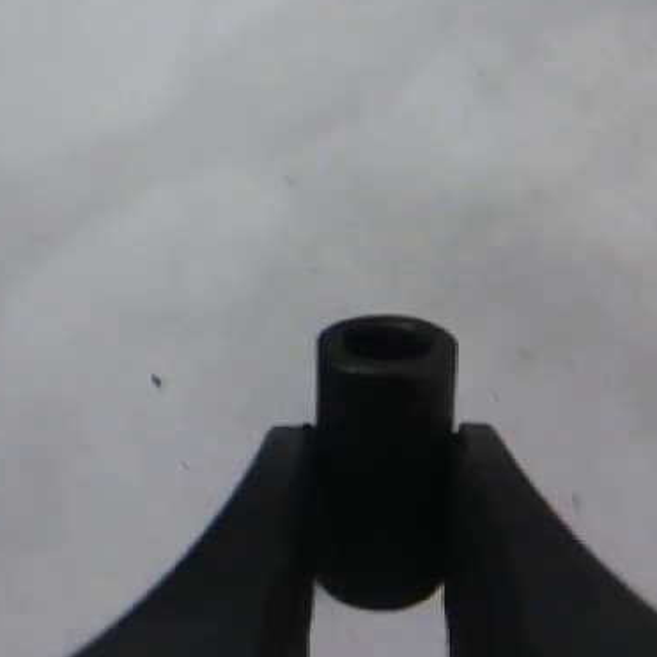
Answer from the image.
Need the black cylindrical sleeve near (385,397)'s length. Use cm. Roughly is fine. approximately 4 cm
